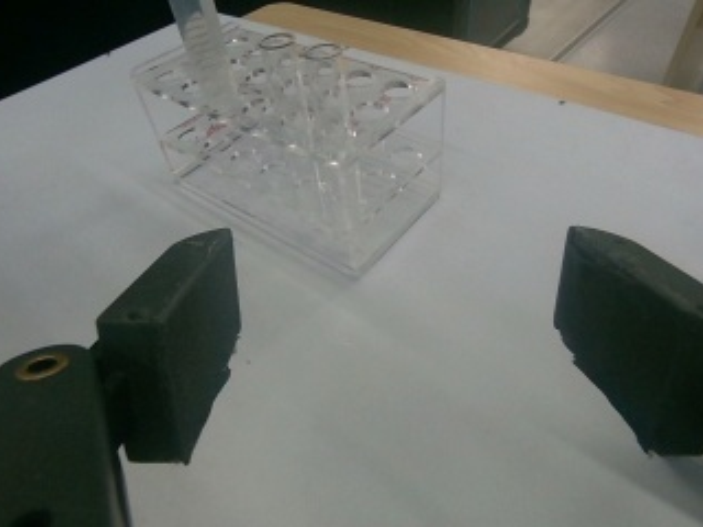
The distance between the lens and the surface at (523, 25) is 184.8 cm.
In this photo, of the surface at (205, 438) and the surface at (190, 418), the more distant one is the surface at (205, 438).
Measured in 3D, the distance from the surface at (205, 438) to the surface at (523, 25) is 207.2 cm.
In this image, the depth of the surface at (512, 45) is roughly 195.2 cm.
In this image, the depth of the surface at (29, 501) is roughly 4.7 cm.
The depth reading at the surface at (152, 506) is 17.7 cm.
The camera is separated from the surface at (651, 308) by 7.4 cm.
